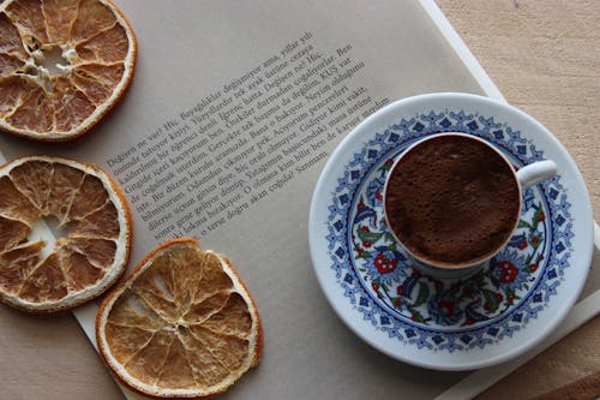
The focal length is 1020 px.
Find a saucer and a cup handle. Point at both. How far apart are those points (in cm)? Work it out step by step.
Saucer: pixel (455, 303), depth ≈ 44.6 cm
Cup handle: pixel (537, 173), depth ≈ 40.3 cm
Gap across the image ≈ 6.1 cm
Depth gap = 44.6 - 40.3 = 4.3 cm
Total distance = sqrt(gap across the image^2 + depth gap^2) = sqrt(6.1^2 + 4.3^2) = 7.5 cm
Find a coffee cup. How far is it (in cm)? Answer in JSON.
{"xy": [456, 202], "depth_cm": 40.9}
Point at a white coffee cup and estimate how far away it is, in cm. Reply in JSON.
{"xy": [481, 261], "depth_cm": 40.7}
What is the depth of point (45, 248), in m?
0.468
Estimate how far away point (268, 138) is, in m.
0.476
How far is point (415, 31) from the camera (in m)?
0.477
